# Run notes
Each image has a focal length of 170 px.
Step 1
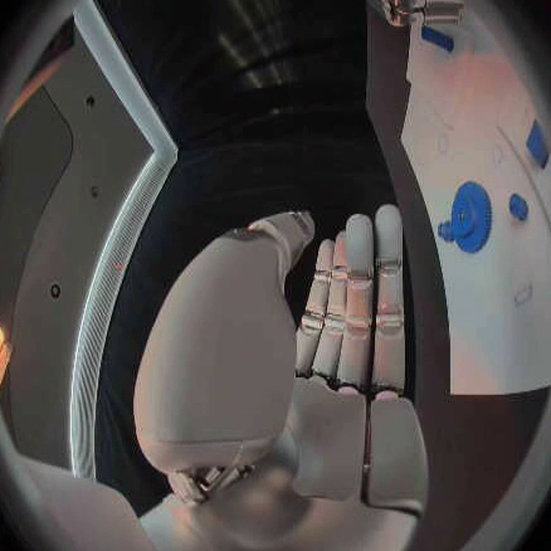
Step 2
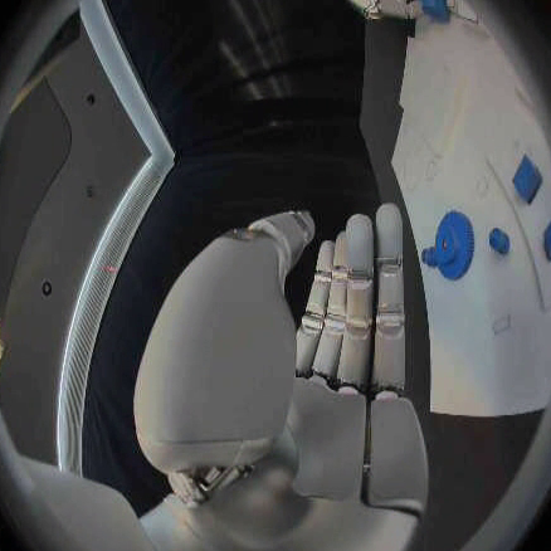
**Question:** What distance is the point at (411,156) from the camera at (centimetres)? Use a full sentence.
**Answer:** The range from the camera to the point at (411,156) is 20.7 cm.

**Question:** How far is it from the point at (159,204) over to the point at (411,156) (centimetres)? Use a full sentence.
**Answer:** Going straight from the point at (159,204) to the point at (411,156) covers 147.7 cm.

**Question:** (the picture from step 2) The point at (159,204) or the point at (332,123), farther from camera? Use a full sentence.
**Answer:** Of the pair the point at (159,204) and the point at (332,123), the one farther out is the point at (159,204).

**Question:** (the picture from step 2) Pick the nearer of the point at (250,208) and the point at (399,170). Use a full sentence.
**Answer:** Of the point at (250,208) and the point at (399,170), nearest the camera position is the point at (399,170).

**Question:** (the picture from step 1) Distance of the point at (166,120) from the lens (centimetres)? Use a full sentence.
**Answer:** The camera is separated from the point at (166,120) by 102.5 cm.

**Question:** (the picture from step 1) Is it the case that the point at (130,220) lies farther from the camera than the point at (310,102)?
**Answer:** yes

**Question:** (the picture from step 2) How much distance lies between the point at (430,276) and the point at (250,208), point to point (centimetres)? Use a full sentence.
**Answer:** Measured in 3D, the distance from the point at (430,276) to the point at (250,208) is 79.5 cm.

